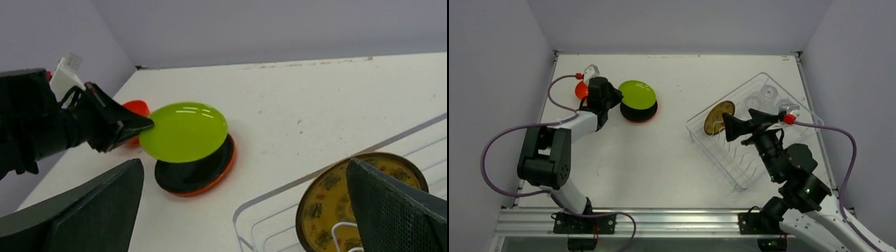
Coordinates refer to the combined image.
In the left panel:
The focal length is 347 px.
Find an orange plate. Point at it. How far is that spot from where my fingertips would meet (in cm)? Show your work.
Where the fingertips would meet: at (242, 160), depth ≈ 14.9 cm
Orange plate: at (225, 164), depth ≈ 57.6 cm
Forward = object depth − fingertip depth = 57.6 − 14.9 = 42.7 cm
Right of the fingertips ≈ -3.3 cm
Down from the fingertips ≈ 5.9 cm
Total distance = √(forward² + right² + down²) = √(42.7² + (-3.3)² + 5.9²) = 43.2 cm
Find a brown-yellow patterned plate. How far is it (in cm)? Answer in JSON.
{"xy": [331, 205], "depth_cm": 37.8}
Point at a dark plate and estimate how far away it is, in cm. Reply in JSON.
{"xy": [186, 172], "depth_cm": 59.4}
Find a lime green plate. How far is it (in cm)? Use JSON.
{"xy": [183, 131], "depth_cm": 61.3}
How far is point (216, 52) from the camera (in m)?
0.872
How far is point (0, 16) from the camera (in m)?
0.728
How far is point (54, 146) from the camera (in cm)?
46.4
